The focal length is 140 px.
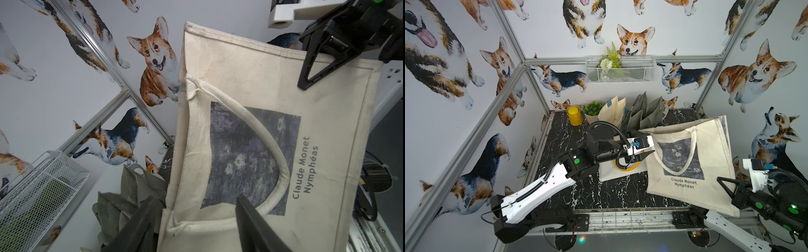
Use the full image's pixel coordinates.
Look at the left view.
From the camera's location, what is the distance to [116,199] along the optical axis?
0.393m

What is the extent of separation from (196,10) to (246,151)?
50.6cm

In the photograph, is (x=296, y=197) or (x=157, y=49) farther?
(x=157, y=49)

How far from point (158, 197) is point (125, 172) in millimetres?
129

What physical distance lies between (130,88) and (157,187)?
1.828 feet

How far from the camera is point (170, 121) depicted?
86.7 cm

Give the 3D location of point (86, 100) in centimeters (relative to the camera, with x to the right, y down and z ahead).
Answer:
(-47.5, -9.1, 60.3)

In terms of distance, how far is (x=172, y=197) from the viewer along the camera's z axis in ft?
0.679

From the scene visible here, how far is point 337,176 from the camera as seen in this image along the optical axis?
24.9 cm

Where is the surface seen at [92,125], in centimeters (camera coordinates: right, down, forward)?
(-42.9, 1.1, 58.1)

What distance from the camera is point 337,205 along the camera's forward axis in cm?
25.3

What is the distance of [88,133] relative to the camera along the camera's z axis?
0.586 metres

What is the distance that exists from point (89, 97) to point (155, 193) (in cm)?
49.9

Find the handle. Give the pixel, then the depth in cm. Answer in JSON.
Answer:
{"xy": [283, 165], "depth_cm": 23.8}

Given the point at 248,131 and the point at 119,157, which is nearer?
the point at 248,131

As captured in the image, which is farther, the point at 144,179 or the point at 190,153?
the point at 144,179

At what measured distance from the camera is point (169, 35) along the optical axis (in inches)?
22.68

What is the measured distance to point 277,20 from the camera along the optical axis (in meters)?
0.215
